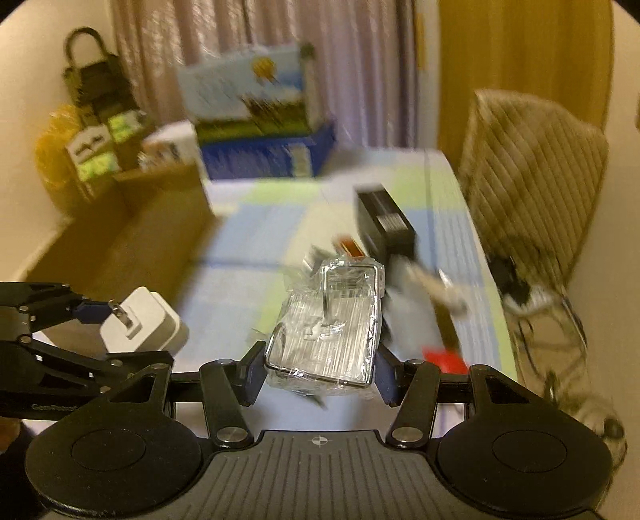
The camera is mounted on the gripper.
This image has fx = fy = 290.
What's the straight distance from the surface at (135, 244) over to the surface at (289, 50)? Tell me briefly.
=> roughly 0.425m
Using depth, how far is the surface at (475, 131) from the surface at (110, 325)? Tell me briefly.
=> Approximately 0.773m.
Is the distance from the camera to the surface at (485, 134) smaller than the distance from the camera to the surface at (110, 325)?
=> no
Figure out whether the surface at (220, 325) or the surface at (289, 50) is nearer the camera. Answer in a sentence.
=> I'd say the surface at (220, 325).
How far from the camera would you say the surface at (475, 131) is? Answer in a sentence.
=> It's 0.587m away.
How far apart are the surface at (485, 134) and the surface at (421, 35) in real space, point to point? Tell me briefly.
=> 0.531m or so.
